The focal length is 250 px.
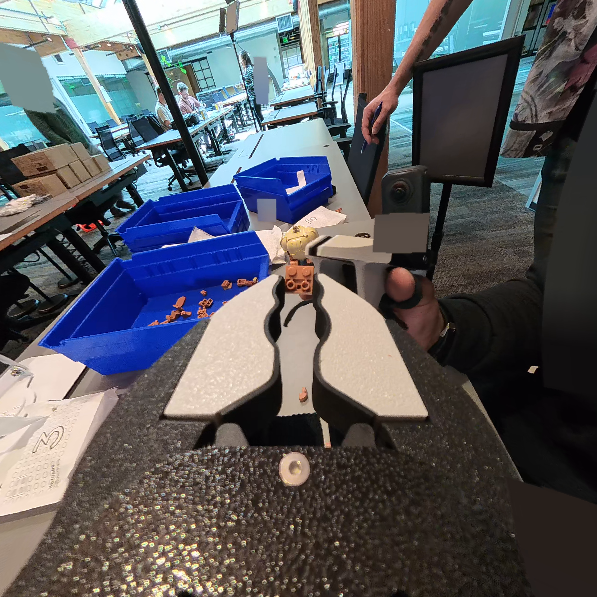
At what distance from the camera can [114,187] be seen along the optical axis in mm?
2235

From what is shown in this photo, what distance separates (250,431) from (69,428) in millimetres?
384

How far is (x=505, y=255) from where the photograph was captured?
1621 mm

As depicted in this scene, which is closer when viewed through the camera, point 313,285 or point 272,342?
point 272,342

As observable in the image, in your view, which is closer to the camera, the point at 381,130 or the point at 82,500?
the point at 82,500

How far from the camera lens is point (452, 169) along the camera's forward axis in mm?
752

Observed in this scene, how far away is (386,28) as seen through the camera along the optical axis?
1.173m

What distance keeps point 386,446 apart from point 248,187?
3.101 feet

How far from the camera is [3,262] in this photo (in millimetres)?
1370

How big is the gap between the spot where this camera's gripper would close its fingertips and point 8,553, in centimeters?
41.5

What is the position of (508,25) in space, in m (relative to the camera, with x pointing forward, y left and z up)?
(2.697, -2.265, 2.945)

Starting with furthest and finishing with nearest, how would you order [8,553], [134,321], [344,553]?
1. [134,321]
2. [8,553]
3. [344,553]

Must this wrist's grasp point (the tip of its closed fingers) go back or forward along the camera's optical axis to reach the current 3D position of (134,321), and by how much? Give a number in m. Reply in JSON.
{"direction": "forward", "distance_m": 0.347}

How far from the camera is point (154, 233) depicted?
64.4 centimetres

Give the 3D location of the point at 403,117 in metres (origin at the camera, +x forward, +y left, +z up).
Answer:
(4.768, -1.998, 3.442)

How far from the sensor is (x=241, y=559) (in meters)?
0.039

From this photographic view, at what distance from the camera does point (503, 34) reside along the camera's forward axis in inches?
108.85

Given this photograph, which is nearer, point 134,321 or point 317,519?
point 317,519

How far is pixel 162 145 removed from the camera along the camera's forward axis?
12.205 feet

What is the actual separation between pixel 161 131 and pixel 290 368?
18.047 ft

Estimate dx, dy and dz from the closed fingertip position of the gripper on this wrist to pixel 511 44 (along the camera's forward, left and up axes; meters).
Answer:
(0.382, -0.448, 0.522)

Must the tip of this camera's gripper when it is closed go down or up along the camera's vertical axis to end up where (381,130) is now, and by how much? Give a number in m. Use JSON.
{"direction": "up", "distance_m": 0.524}

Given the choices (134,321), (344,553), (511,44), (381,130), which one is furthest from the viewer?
(381,130)

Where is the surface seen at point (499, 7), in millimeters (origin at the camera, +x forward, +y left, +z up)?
(2700, -2171, 3133)

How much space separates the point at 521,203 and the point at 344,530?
109.99 inches

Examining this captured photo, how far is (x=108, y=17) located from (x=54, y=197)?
570.9cm

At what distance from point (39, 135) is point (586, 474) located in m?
7.758
